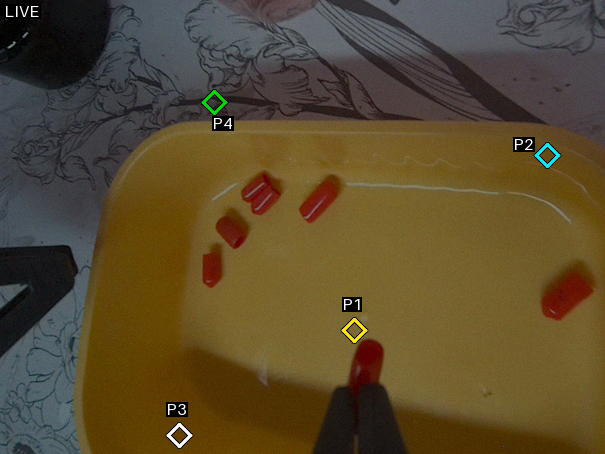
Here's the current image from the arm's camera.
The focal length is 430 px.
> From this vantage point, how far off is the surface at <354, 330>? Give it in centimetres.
24 cm
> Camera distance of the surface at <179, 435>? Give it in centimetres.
26 cm
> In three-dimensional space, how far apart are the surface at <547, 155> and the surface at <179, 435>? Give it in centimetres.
23 cm
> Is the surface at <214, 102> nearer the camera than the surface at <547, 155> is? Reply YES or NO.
NO
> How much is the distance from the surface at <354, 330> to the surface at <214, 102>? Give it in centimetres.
16 cm
